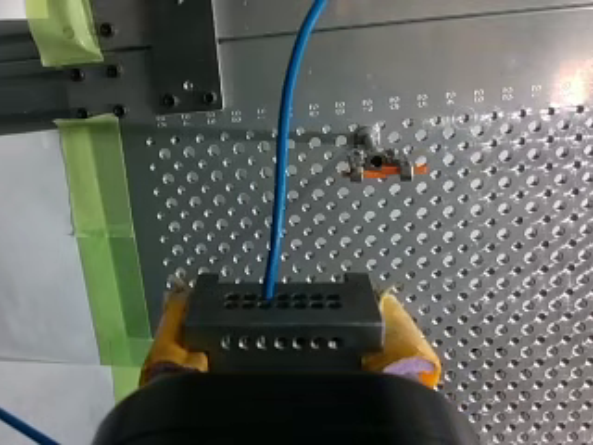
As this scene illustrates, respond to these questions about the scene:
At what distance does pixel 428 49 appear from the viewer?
0.41 meters

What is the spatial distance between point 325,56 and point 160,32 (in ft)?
0.41

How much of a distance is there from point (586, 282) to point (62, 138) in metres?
0.43

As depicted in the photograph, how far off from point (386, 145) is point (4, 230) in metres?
0.33

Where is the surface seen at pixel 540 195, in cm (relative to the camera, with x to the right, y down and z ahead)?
(18.4, -2.0, 43.2)

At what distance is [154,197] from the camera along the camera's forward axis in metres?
0.45

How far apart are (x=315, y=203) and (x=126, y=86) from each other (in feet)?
0.57

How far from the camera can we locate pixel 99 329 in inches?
19.03

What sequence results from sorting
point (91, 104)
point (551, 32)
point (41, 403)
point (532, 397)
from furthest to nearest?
1. point (41, 403)
2. point (532, 397)
3. point (91, 104)
4. point (551, 32)

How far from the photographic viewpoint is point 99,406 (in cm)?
50.5

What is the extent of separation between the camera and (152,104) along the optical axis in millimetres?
433

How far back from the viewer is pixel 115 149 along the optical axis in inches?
17.48

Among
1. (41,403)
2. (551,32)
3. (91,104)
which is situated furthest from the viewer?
(41,403)

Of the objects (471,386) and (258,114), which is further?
(471,386)

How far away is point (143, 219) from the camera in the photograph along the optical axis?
1.498 feet

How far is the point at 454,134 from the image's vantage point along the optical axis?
42.5 cm

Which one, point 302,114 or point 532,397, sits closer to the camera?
point 302,114

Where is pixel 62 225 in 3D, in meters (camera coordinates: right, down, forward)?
(-0.197, 0.002, 0.463)

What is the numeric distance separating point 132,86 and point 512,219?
0.31 m

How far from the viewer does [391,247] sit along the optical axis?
0.45 metres

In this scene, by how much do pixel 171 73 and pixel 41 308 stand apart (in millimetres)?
237

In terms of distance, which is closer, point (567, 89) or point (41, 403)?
point (567, 89)

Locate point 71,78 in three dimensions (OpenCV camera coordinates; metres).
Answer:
(-0.176, -0.112, 0.434)
